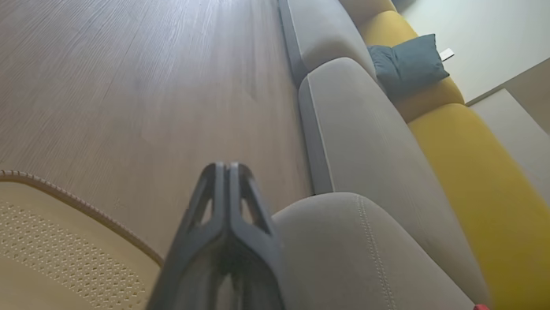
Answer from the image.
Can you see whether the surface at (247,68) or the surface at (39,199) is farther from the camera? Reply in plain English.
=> It would be the surface at (247,68).
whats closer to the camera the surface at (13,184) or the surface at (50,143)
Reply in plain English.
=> It's the surface at (13,184).
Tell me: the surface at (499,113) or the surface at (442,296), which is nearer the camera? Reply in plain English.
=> The surface at (442,296) is closest.
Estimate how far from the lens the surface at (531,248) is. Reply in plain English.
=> It's about 53.8 inches away.
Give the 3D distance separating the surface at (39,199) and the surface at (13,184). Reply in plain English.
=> About 1.3 inches, straight-line.
